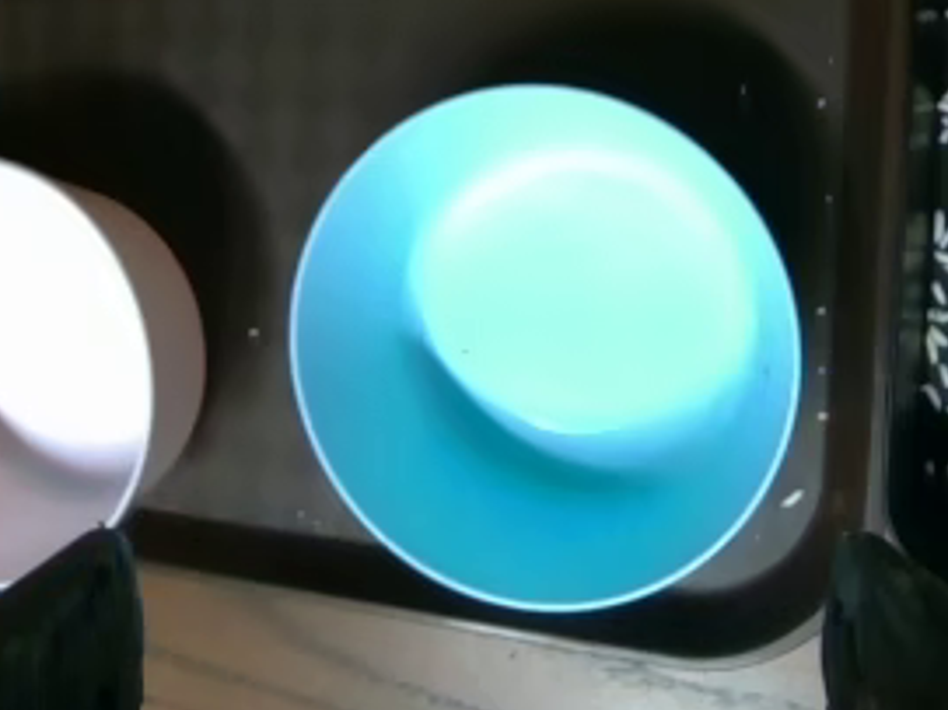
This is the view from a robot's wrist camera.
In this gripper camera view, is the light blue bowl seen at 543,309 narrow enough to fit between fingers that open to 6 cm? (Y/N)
N
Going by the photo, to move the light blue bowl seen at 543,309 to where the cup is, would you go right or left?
left
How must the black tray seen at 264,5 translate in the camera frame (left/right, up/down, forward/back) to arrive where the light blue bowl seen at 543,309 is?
right by 7.9 cm, down by 8.5 cm, back by 2.8 cm
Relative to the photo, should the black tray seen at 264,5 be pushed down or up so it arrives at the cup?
down
